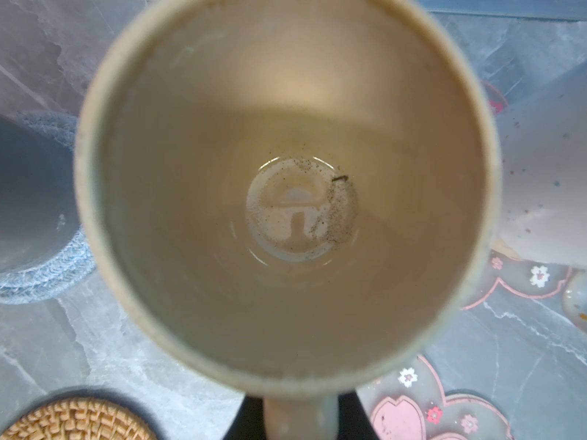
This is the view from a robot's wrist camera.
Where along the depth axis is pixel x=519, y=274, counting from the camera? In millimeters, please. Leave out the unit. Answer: 167
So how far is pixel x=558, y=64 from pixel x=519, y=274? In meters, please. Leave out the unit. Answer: 0.157
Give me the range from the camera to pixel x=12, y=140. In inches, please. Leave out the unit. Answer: 4.5
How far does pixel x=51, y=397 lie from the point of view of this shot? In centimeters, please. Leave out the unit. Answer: 14.9
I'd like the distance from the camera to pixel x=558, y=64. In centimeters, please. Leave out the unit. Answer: 18.2
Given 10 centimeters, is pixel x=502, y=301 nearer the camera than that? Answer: No
